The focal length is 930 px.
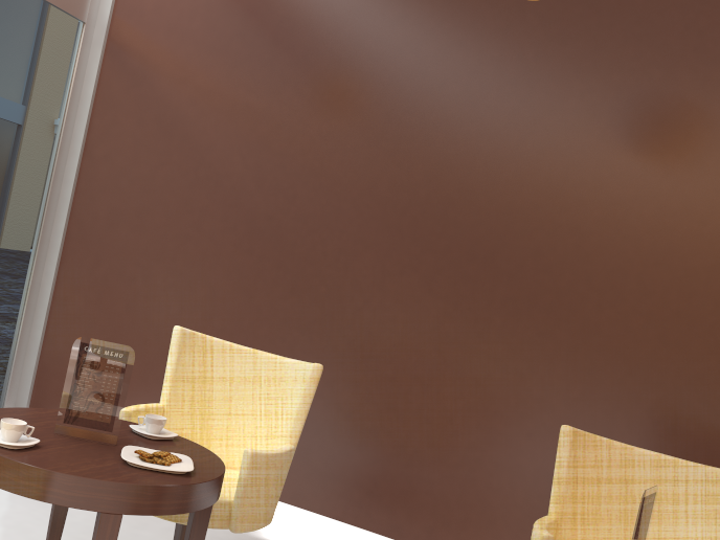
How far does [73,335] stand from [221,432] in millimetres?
1817

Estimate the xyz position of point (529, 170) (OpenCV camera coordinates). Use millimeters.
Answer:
(842, -499, 4696)

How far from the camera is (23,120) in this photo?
5054 millimetres

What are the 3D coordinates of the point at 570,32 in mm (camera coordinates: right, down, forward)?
(1041, -1173, 4674)

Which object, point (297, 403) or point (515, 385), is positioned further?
point (515, 385)

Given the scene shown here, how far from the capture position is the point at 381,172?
497 centimetres

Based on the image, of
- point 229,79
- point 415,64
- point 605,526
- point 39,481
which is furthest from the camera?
point 229,79

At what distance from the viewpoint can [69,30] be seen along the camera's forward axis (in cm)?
528

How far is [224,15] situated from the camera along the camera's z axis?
5.30 metres

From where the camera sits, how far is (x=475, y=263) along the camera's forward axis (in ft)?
15.6

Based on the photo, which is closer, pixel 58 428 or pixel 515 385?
pixel 58 428

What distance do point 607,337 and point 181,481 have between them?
7.94 feet

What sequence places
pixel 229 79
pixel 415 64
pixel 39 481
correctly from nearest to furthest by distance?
1. pixel 39 481
2. pixel 415 64
3. pixel 229 79

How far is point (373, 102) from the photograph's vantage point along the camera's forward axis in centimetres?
501

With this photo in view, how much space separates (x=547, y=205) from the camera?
4.64 meters

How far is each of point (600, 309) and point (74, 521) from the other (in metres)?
2.67

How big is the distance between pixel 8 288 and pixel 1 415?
2.30 metres

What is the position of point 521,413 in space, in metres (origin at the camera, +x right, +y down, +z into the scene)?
(0.79, 0.71, 4.61)

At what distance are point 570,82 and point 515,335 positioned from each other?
1.28 meters

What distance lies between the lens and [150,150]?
5379 mm

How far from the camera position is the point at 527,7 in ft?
15.6

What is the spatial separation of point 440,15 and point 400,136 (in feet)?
2.18

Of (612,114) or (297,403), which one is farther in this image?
(612,114)
